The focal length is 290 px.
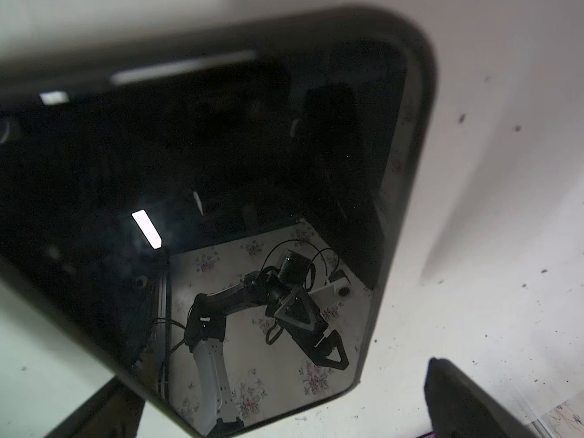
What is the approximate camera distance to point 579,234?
117mm

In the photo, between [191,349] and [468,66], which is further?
[191,349]

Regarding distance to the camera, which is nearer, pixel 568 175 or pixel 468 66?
pixel 468 66

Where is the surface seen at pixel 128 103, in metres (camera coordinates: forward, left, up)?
(0.044, 0.025, 0.017)

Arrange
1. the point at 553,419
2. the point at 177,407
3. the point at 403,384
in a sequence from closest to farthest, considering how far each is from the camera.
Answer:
the point at 177,407 < the point at 403,384 < the point at 553,419

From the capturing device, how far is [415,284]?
0.106m

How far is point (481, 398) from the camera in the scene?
7.6cm

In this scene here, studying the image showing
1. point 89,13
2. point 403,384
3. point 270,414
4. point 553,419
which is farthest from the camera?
point 553,419

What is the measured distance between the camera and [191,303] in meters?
0.078

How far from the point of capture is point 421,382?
0.198 m

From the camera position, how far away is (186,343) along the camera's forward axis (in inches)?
3.48

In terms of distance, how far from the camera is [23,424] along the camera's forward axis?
0.309 ft

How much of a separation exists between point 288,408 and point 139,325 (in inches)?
4.11

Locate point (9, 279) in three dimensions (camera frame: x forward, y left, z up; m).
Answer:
(0.057, 0.056, -0.011)

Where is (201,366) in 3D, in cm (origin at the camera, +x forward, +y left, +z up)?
(9.9, 3.0, -4.6)

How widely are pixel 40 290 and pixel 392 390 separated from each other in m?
0.194

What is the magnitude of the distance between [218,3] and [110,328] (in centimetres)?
7.3

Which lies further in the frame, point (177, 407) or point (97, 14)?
point (177, 407)

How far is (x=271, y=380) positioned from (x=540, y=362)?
27.7 cm

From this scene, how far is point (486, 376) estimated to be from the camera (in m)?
0.243

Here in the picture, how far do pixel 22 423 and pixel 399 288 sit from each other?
0.129 meters

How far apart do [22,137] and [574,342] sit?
14.27 inches

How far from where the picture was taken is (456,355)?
181 mm
